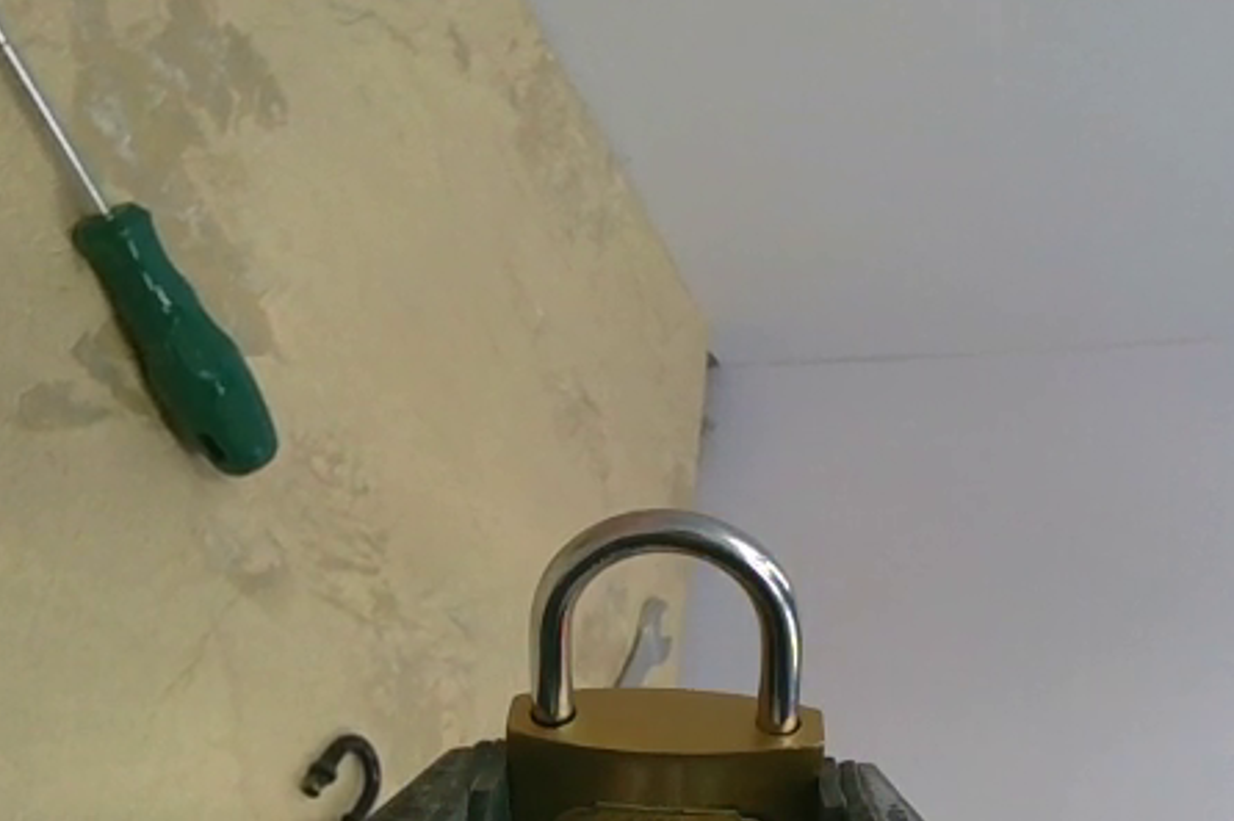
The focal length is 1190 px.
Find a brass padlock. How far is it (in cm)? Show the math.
Pixel: (659, 772)
Edges: (507, 728), (823, 728)
Size in pixels = 823 - 507 = 316 px
Actual size ≈ 3.6 cm
Depth = focal length × actual size / size in pixels = 1190 × 3.6 / 316 = 13.6 cm
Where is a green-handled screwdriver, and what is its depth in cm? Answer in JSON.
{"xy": [197, 371], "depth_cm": 35.6}
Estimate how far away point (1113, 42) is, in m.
0.623
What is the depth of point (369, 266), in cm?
48.0
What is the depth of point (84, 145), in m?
0.338
